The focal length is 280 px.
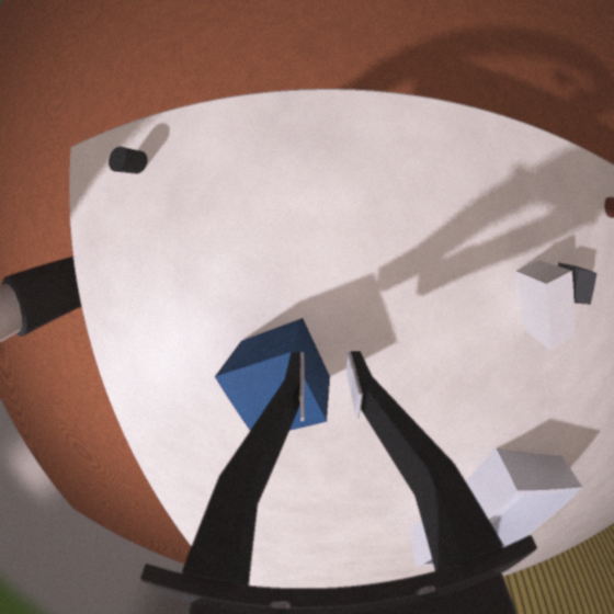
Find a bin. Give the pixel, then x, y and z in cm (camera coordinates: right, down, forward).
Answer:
(507, 482), at (20.3, 17.9, 19.1)

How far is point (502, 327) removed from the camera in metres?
0.191

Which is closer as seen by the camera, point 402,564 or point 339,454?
point 339,454

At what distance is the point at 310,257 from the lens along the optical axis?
193 mm

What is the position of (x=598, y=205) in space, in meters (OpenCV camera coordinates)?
(0.267, -0.093, 0.142)

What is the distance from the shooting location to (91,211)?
0.198 meters

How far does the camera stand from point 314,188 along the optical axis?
0.177 metres

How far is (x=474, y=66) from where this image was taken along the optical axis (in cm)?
69.9

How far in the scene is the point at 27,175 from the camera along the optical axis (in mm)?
1041

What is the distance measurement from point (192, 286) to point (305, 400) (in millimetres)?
125

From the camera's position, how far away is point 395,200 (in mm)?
173

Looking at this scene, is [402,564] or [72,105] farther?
[72,105]

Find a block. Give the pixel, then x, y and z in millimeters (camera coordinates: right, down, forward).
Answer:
(266,372), at (-24, 39, 162)

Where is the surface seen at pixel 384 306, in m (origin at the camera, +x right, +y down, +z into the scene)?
(0.056, 0.000, 0.198)

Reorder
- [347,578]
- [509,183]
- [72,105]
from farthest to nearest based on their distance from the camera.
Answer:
1. [72,105]
2. [347,578]
3. [509,183]

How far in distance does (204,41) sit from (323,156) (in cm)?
132.0

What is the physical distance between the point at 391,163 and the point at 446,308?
0.369ft

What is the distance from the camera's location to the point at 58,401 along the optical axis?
5.433 feet

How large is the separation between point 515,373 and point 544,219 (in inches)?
5.45

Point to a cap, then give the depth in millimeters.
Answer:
(127, 160), 157 millimeters
